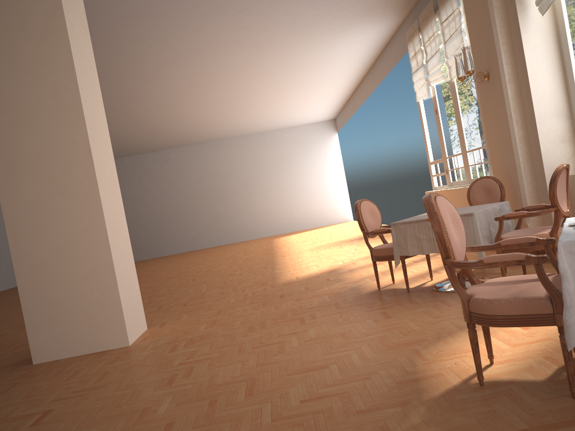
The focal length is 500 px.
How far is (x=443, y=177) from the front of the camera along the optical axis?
333 inches

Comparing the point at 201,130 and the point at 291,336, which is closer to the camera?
the point at 291,336

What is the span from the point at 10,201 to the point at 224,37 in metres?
5.10

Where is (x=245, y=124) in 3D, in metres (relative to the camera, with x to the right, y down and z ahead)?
(-1.41, -3.29, 16.83)

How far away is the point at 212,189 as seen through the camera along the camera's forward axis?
19137mm

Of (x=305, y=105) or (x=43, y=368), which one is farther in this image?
(x=305, y=105)

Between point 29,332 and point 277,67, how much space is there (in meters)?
7.85

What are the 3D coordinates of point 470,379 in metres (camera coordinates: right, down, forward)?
(0.89, 0.77, 2.43)

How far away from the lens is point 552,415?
195 centimetres

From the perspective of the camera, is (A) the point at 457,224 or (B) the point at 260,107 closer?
(A) the point at 457,224

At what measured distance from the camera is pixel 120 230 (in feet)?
16.2

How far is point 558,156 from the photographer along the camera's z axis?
4726 millimetres

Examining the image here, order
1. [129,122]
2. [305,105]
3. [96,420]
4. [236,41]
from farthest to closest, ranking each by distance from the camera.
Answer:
[305,105] → [129,122] → [236,41] → [96,420]

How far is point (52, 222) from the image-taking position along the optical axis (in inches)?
179

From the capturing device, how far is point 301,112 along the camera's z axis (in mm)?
16570

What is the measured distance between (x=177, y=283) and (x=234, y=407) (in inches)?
257

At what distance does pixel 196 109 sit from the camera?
13.3 metres

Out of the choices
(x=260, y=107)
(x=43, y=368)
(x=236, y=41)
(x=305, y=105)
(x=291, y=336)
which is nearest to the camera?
(x=291, y=336)

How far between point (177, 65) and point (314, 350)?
748cm

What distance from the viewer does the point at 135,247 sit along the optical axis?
1910 cm

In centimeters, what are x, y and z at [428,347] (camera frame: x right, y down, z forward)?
(86, 76, 302)

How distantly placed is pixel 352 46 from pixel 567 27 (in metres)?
6.11

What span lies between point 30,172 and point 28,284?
1.02 m
